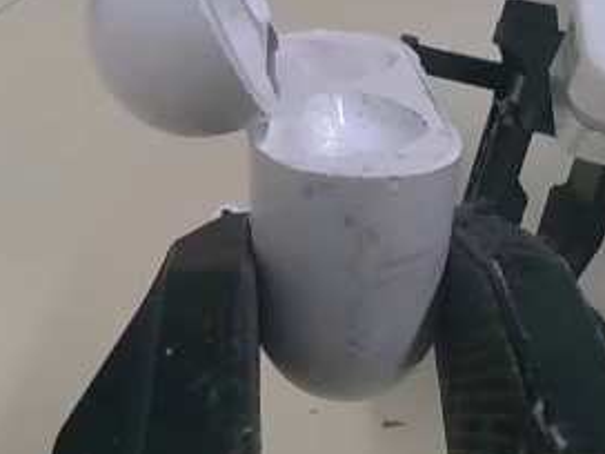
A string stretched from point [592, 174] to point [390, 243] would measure 0.20 m.
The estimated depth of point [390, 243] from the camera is 0.08 m.
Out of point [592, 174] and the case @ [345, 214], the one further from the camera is point [592, 174].
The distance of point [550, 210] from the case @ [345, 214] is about 0.22 m.
